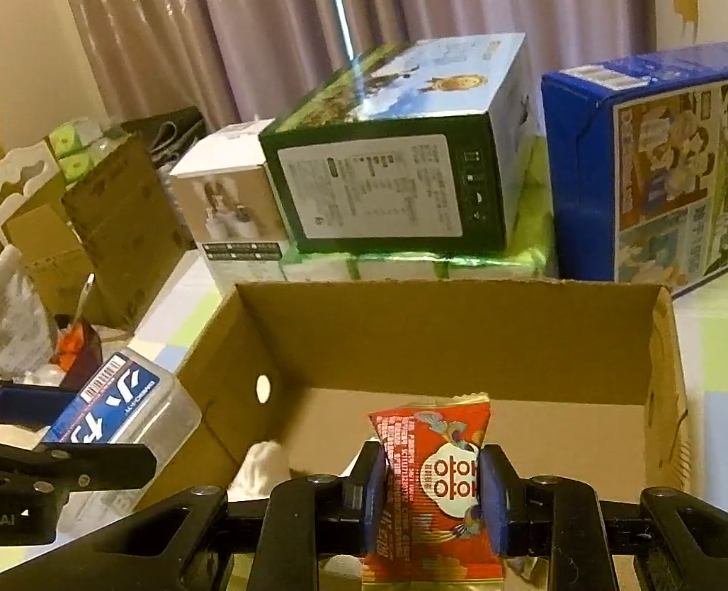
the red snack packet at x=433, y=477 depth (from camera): 13.2 cm
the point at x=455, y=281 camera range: 36.0 cm
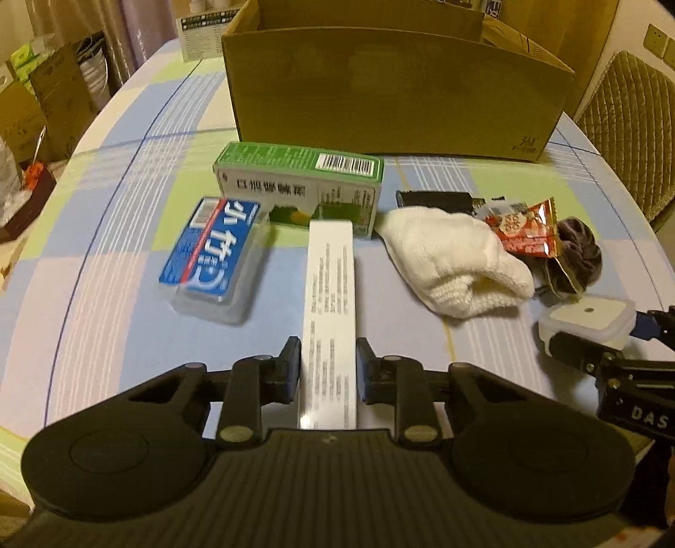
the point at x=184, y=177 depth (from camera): 27.2 cm
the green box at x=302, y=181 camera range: 19.9 cm
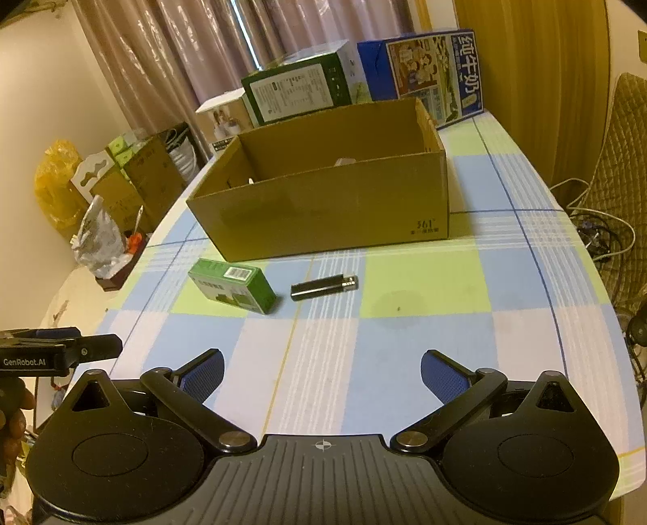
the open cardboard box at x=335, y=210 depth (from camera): 36.0 cm
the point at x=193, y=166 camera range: 155.9 cm
